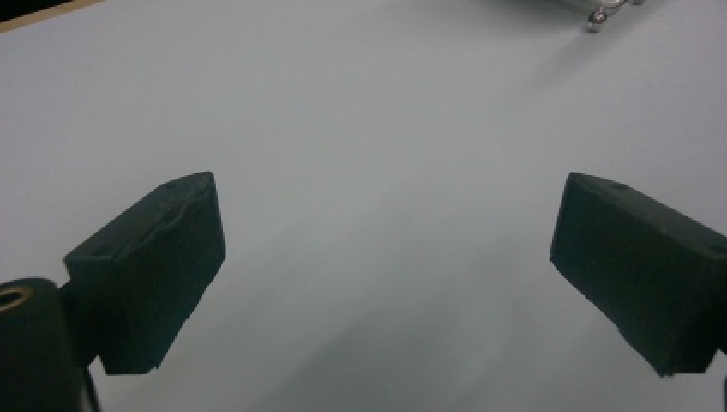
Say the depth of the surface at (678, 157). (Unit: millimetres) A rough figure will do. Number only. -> 169
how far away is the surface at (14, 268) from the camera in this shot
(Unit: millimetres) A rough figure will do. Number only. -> 153
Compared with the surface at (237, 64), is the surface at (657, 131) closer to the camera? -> Yes.
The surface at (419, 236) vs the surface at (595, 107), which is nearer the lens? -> surface at (419, 236)
